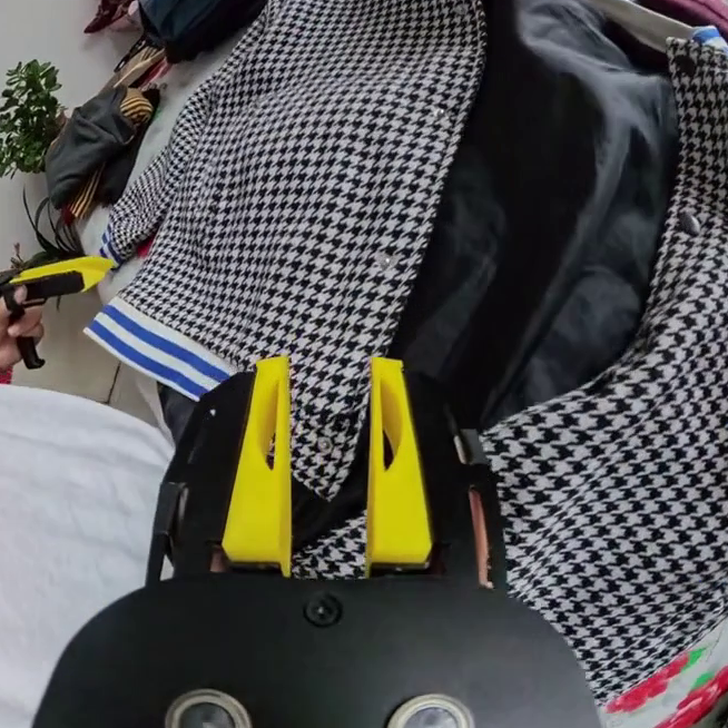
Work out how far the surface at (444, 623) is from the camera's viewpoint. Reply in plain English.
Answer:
4.2cm or so.
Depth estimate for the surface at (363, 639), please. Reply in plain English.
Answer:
3.9cm or so.
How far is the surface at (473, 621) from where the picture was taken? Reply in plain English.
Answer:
The camera is 4.3cm from the surface at (473, 621).
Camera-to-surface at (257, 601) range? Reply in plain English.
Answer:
The depth is 4.2cm.
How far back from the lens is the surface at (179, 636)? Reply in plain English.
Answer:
That's 3.4cm.
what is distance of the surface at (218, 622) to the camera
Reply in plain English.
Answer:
Depth: 3.8cm.
